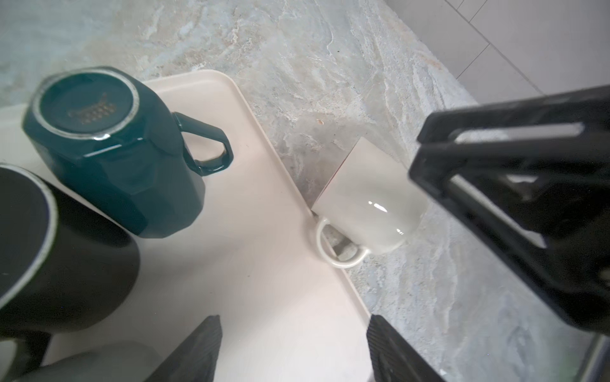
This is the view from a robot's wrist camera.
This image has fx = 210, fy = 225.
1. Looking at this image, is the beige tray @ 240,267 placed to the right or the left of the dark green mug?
right
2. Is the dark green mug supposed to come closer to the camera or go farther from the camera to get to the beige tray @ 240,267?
farther
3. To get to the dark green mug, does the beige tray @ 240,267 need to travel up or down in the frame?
up
